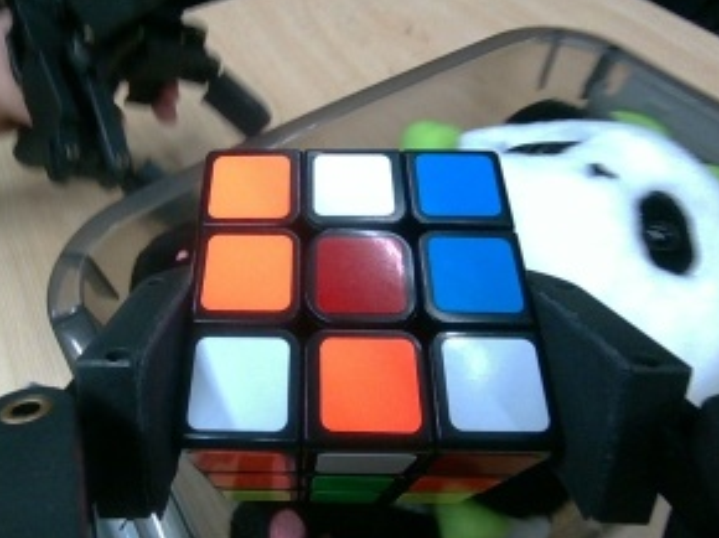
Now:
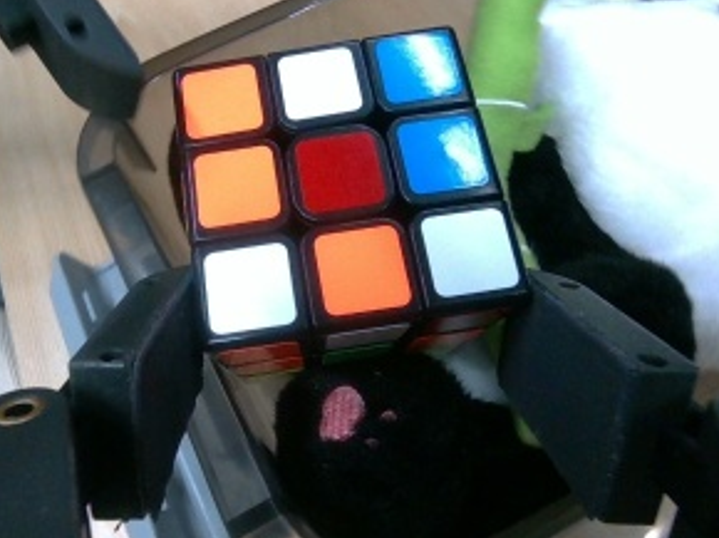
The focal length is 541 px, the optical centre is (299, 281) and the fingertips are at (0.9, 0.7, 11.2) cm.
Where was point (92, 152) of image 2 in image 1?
[62, 293]
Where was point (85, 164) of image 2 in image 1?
[55, 304]
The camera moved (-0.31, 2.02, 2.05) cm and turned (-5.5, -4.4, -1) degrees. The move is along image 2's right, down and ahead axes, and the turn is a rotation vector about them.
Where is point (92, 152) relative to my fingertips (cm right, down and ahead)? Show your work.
Same point in image 1: (62, 293)
Lens distortion: small
With the camera's turn undone = (62, 293) rotated by (5.5, 4.4, 1) degrees = (110, 238)
Disparity in y = 238 − 152 = 86 px
Pixels from centre = 238 − 281 = -43 px
Depth = (focal length × move down − pixels from centre × move ahead) ÷ disparity = (541 × 2.02 − (-43) × 2.05) ÷ 86 = (1092.82 − (-88.15)) ÷ 86 = 1180.97 ÷ 86 = 13.7 cm
Right of the camera = (x − centre x) × depth ÷ focal length = (92 − 299) × 13.7 ÷ 541 = -5.2 cm
Down from the camera = (y − centre y) × depth ÷ focal length = (152 − 281) × 13.7 ÷ 541 = -3.3 cm
From the fingertips = (right, down, depth) − fingertips = (-5.2, -3.3, 13.7) − (0.9, 0.7, 11.2) = (-6.1, -4.0, 2.5) cm
If I closed now, would that point be between the fingertips? no
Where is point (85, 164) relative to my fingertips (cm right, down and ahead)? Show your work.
Same point in image 1: (55, 304)
Lens distortion: small
With the camera's turn undone = (55, 304) rotated by (5.5, 4.4, 1) degrees = (103, 248)
Disparity in y = 248 − 164 = 84 px
Pixels from centre = 248 − 281 = -33 px
Depth = (focal length × move down − pixels from centre × move ahead) ÷ disparity = (541 × 2.02 − (-33) × 2.05) ÷ 84 = (1092.82 − (-67.65)) ÷ 84 = 1160.47 ÷ 84 = 13.8 cm
Right of the camera = (x − centre x) × depth ÷ focal length = (85 − 299) × 13.8 ÷ 541 = -5.5 cm
Down from the camera = (y − centre y) × depth ÷ focal length = (164 − 281) × 13.8 ÷ 541 = -3.0 cm
From the fingertips = (right, down, depth) − fingertips = (-5.5, -3.0, 13.8) − (0.9, 0.7, 11.2) = (-6.4, -3.7, 2.6) cm
If I closed now, would that point be between the fingertips? no
